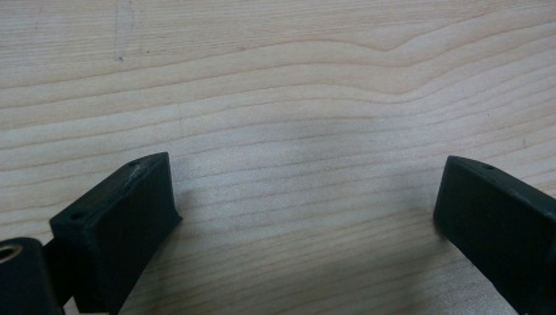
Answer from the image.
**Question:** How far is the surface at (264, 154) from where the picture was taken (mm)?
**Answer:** 108 mm

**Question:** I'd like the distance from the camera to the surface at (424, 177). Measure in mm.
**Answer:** 104 mm

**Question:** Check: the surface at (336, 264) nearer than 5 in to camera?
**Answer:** Yes

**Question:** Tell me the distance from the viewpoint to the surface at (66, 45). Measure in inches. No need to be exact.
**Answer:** 5 in

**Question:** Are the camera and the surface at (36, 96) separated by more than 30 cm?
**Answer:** No

